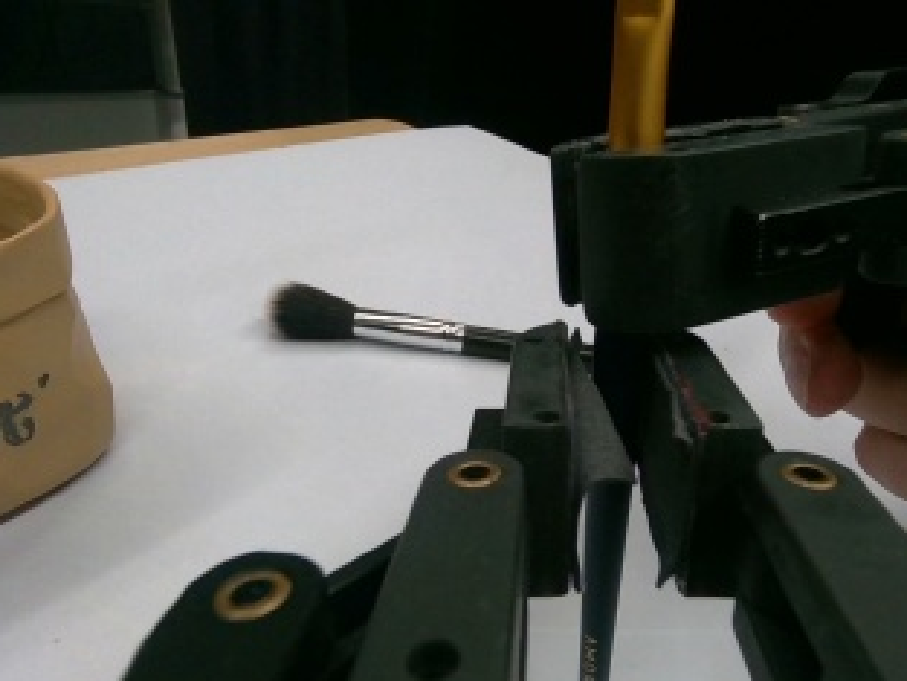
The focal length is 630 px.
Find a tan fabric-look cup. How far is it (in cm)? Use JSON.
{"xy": [18, 383], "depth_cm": 15.3}
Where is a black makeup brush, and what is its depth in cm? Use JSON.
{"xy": [314, 314], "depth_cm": 25.3}
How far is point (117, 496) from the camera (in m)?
0.180
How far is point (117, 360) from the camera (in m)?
0.229
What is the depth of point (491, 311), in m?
0.307
